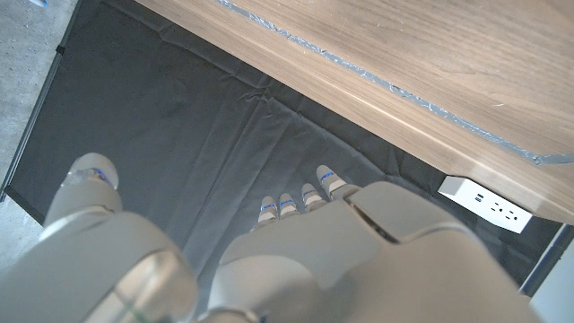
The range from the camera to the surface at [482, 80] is 18.6 centimetres.
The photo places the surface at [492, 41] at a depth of 15.0 centimetres.
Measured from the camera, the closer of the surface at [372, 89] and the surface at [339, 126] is the surface at [372, 89].
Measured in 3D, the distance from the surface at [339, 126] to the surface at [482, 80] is 36.7 centimetres.
